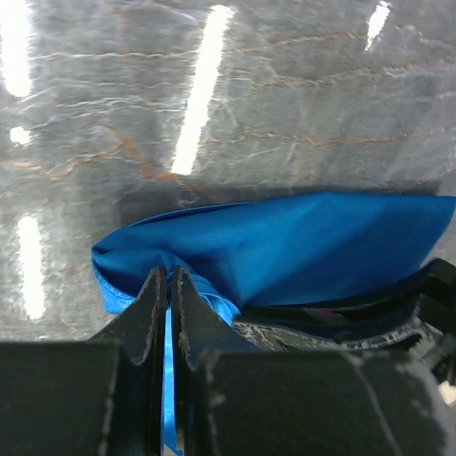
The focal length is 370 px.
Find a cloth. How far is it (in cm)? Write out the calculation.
Location: (292, 237)
Opposite edges: (97, 280), (438, 237)
Apparent size = sqrt((438 - 97)**2 + (280 - 237)**2) = 344 px
Real size ~ 19.2 cm
Distance = focal length * real size / apparent size = 370 * 19.2 / 344 = 20.7 cm
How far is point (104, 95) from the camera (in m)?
0.149
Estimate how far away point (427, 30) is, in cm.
14.4
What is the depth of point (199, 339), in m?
0.080
